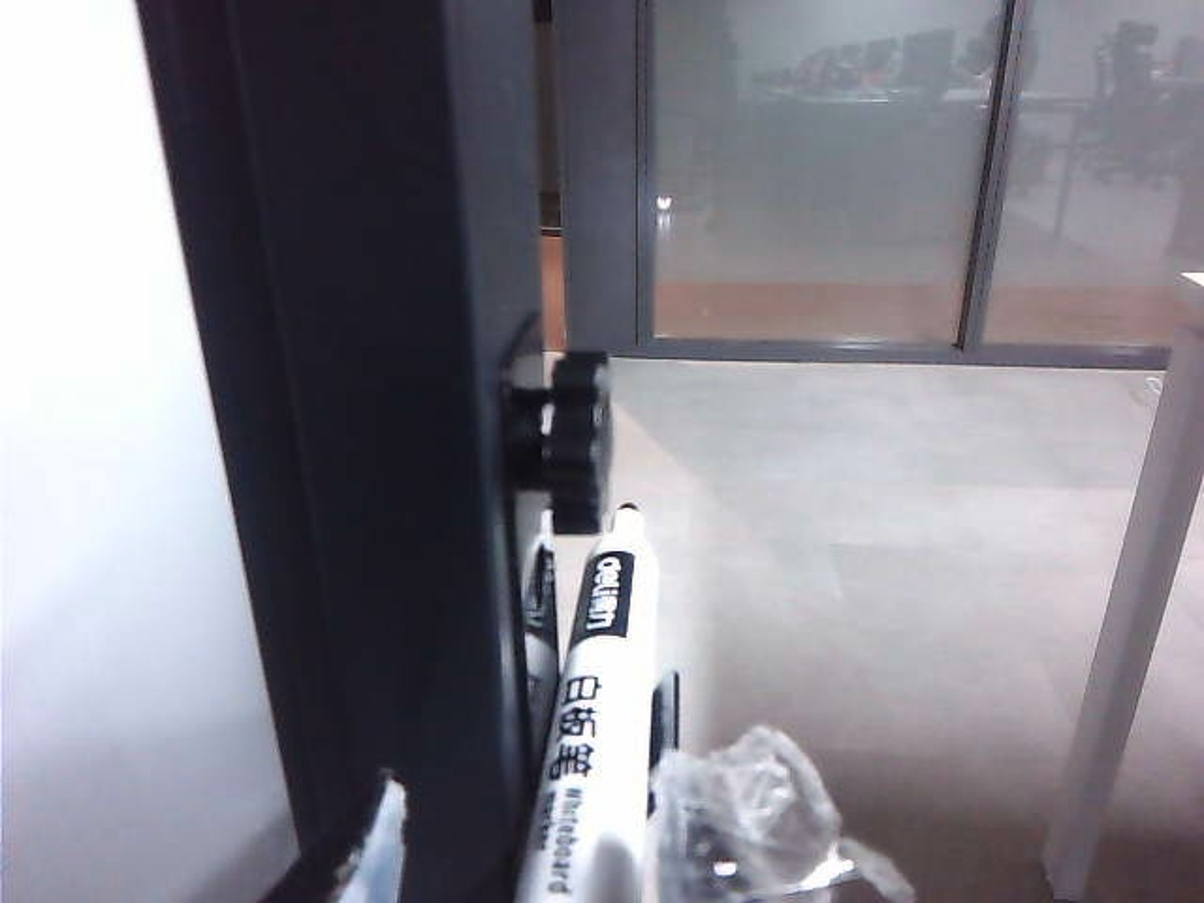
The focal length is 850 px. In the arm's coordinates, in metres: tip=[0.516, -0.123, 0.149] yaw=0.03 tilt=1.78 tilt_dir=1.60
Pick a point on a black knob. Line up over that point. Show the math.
Black knob: pixel (567, 439)
Going straight down, the gripper lands at: (532, 781)
Error right in the picture ≈ 0.004 m
Error up in the picture ≈ 0.010 m
Picture right, in the arm's axes = (cos(yaw), sin(yaw)) = (cos(0.03), sin(0.03)) = (1.000, 0.030)
Picture up, in the arm's axes = (-sin(yaw), cos(yaw)) = (-0.030, 1.000)
Move = error right × picture right + error up × picture up = 0.004 × (1.000, 0.030) + 0.010 × (-0.030, 1.000) = (0.004, 0.010) m
Goal = tip + move = (0.516, -0.123) + (0.004, 0.010) = (0.520, -0.113) m
Length of the move = √(0.004² + 0.010²) = 0.011 m
Lined up before the move (within 0.02 m)? 0.011 < 0.02, so yes
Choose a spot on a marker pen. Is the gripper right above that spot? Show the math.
Marker pen: pixel (599, 698)
Going straight down, the gripper lands at: (532, 781)
Error right in the picture ≈ 0.007 m
Error up in the picture ≈ 0.023 m
Picture right, in the arm's axes = (cos(yaw), sin(yaw)) = (cos(0.03), sin(0.03)) = (1.000, 0.030)
Picture up, in the arm's axes = (-sin(yaw), cos(yaw)) = (-0.030, 1.000)
Move = error right × picture right + error up × picture up = 0.007 × (1.000, 0.030) + 0.023 × (-0.030, 1.000) = (0.006, 0.023) m
Goal = tip + move = (0.516, -0.123) + (0.006, 0.023) = (0.522, -0.100) m
Length of the move = √(0.006² + 0.023²) = 0.024 m
Lined up (within 0.02 m)? 0.024 ≥ 0.02, so no
